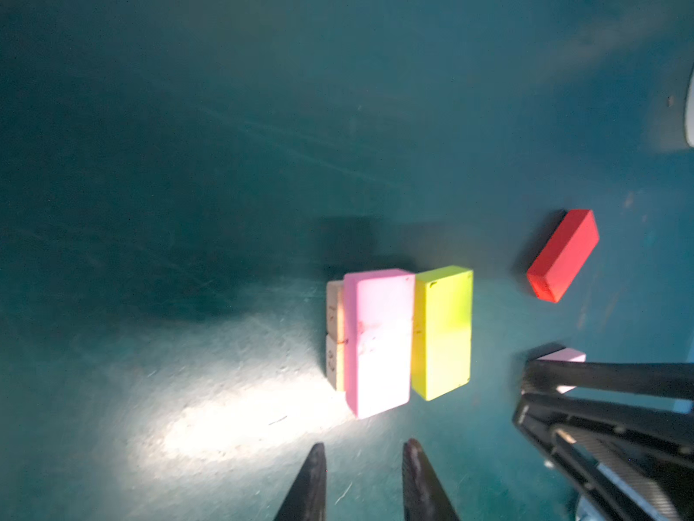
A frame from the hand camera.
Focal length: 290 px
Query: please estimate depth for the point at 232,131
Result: 4.7 in.
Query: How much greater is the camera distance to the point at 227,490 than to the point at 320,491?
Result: 2.7 in.
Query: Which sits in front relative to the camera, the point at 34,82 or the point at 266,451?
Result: The point at 34,82.
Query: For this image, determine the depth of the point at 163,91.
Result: 4.3 in.
